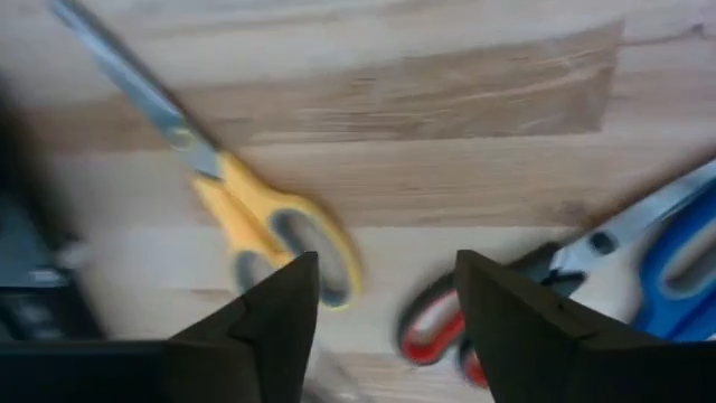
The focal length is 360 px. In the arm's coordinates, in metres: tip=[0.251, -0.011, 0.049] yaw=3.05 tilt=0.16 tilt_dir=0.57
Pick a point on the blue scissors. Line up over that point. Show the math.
Blue scissors: pixel (677, 314)
Going straight down, the gripper lands at: (400, 185)
Gap right in the image ≈ 0.134 m
Gap up in the image ≈ -0.055 m
Image right, in the arm's axes = (cos(yaw), sin(yaw)) = (cos(3.05), sin(3.05)) = (-0.996, 0.091)
Image up, in the arm's axes = (-sin(yaw), cos(yaw)) = (-0.091, -0.996)
Move = gap right × image right + gap up × image up = 0.134 × (-0.996, 0.091) + (-0.055) × (-0.091, -0.996) = (-0.128, 0.067) m
Target = tip + move = (0.251, -0.011) + (-0.128, 0.067) = (0.123, 0.056) m
Length of the move = √((-0.128)² + 0.067²) = 0.144 m
Lined up before moving (within 0.02 m)? 0.144 ≥ 0.02, so no
